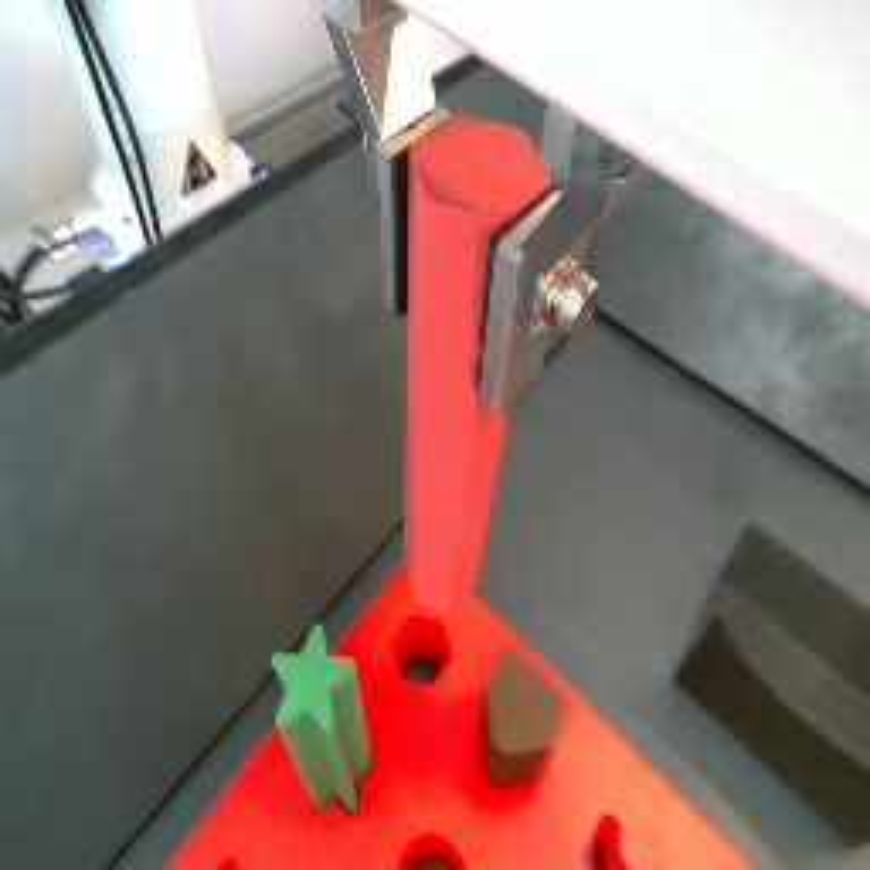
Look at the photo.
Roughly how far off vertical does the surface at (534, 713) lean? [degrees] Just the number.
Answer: 89
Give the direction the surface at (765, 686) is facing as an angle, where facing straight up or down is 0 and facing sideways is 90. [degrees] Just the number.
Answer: 4
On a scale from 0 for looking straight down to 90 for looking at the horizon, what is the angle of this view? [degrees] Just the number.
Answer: 42
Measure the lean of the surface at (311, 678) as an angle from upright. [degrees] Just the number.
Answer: 87
